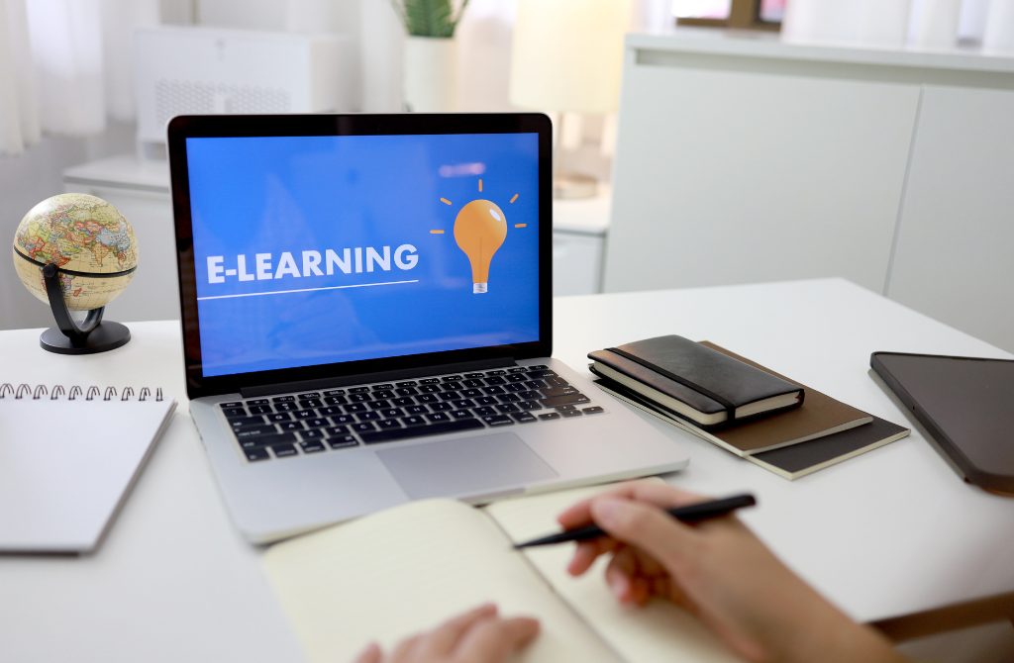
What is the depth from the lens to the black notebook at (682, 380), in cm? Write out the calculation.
Opposite edges: (588, 356), (803, 400)
Real span across the line of sight ≈ 21.6 cm
Span in pixels = √((803 - 588)² + (400 - 356)²) = 219 px
Focal length ≈ 910 px
Depth = focal length · real span / span in pixels = 910 · 21.6 / 219 = 89.8 cm
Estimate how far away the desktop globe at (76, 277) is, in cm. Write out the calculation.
Opposite edges: (74, 192), (74, 355)
Real span across the line of sight ≈ 17.5 cm
Span in pixels = 355 - 192 = 163 px
Depth = focal length · real span / span in pixels = 910 · 17.5 / 163 = 97.7 cm
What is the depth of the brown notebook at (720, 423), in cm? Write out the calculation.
Opposite edges: (588, 354), (872, 420)
Real span across the line of sight ≈ 27.6 cm
Span in pixels = √((872 - 588)² + (420 - 354)²) = 292 px
Depth = focal length · real span / span in pixels = 910 · 27.6 / 292 = 86.0 cm
